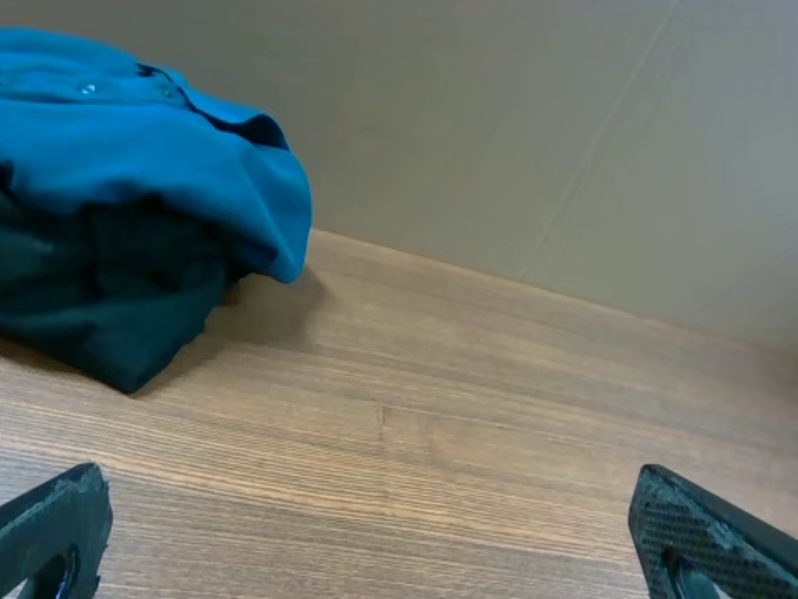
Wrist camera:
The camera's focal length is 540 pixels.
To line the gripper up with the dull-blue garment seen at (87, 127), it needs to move 172mm to the left.
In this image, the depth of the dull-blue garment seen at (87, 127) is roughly 320mm.
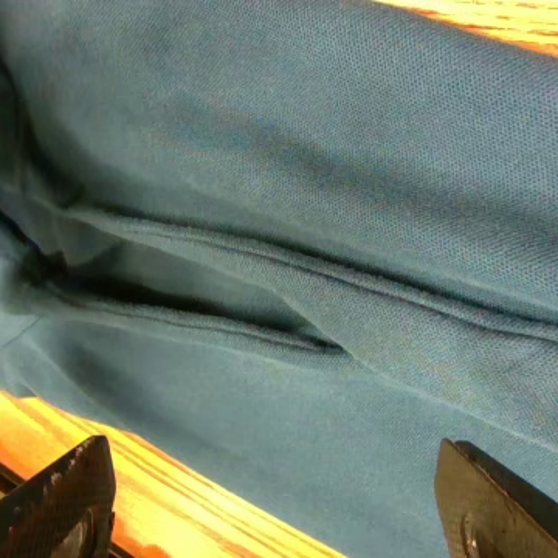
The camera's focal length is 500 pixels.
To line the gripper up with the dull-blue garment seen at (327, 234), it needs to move 13mm to the right.
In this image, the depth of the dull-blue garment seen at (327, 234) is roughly 170mm.
